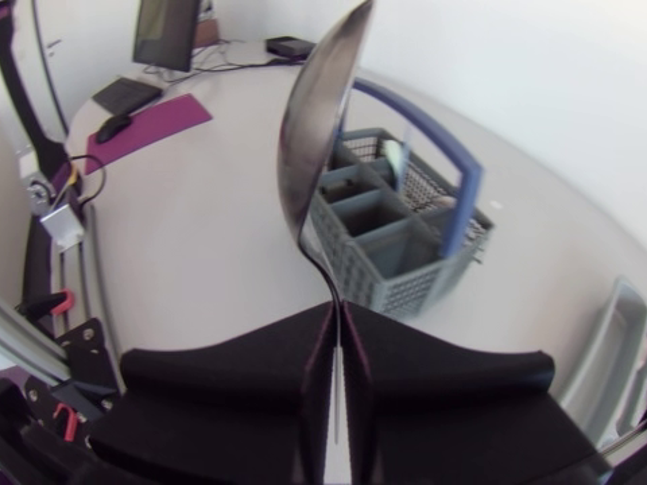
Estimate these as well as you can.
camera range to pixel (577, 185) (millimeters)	530
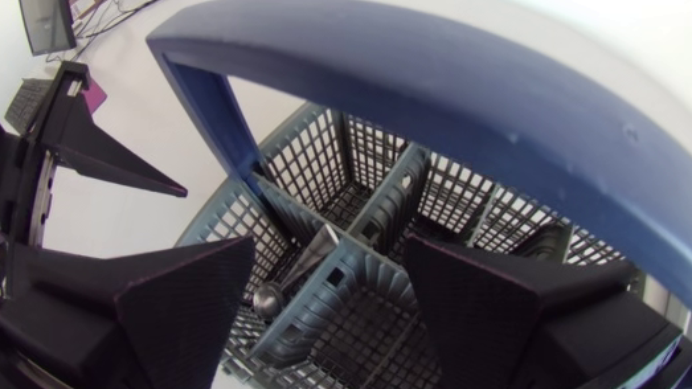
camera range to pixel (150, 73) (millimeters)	401
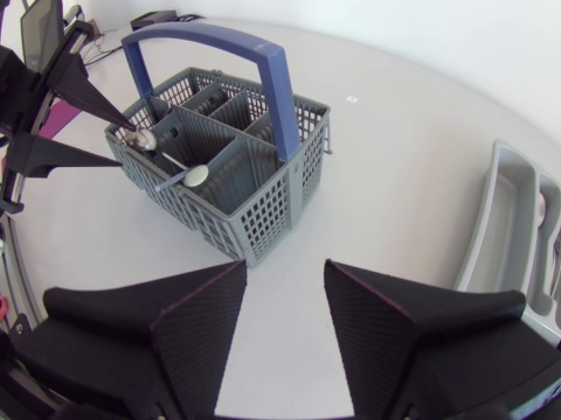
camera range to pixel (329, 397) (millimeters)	207
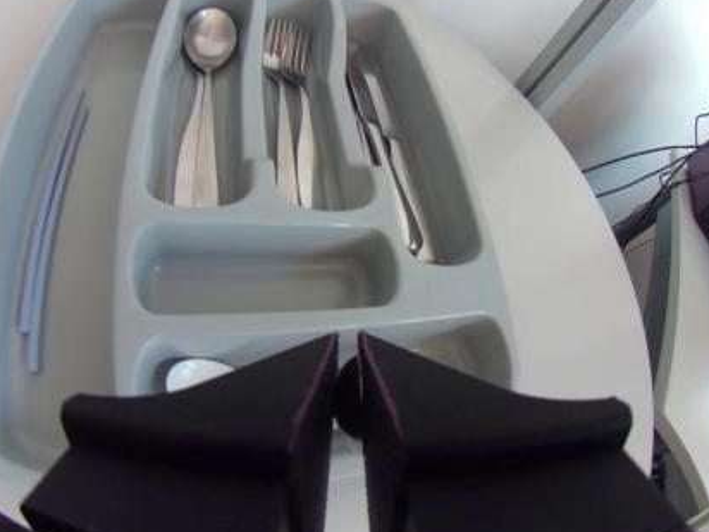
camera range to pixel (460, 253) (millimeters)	236
